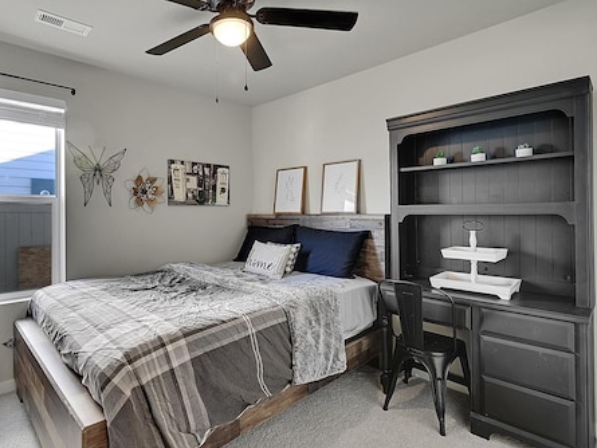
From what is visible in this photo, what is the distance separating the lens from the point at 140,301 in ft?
7.22

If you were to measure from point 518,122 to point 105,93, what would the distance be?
129 inches

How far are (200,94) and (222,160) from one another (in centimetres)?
75

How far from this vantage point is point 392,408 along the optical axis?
262cm

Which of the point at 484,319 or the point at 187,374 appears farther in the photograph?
the point at 484,319

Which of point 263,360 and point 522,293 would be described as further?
point 522,293

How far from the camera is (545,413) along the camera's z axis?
216cm

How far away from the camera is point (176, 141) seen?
3637 mm

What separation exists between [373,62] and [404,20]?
2.25 ft

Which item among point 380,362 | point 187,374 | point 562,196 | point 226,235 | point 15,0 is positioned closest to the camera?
point 187,374

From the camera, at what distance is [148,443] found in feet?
4.68

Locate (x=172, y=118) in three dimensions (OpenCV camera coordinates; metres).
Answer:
(-1.31, -1.09, 3.60)

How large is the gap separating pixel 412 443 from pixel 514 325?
0.89m

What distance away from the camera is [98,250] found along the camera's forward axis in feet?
10.0

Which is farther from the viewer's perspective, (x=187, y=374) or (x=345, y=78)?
(x=345, y=78)

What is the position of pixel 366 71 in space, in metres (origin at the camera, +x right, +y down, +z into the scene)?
(0.59, -1.38, 3.38)

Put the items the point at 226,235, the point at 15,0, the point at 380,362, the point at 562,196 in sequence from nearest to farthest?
1. the point at 15,0
2. the point at 562,196
3. the point at 380,362
4. the point at 226,235

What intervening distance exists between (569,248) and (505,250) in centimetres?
34

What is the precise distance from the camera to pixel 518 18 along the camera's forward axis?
2.62 metres

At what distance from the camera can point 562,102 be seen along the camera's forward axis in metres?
2.24

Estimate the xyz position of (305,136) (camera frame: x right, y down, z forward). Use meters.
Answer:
(0.04, -0.93, 3.87)

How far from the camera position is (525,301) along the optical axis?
2.36 metres

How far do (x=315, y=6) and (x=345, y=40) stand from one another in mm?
566
